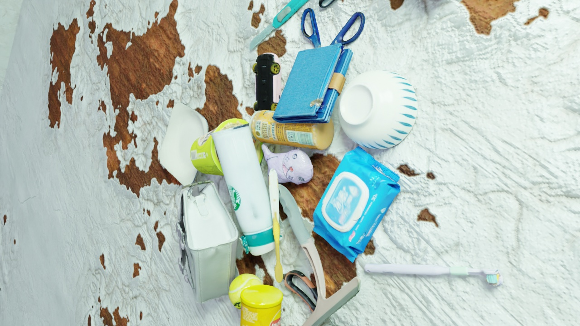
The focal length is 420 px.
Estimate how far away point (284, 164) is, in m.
0.698
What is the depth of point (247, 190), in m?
0.682
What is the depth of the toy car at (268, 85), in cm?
76.8
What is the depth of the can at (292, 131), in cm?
70.1
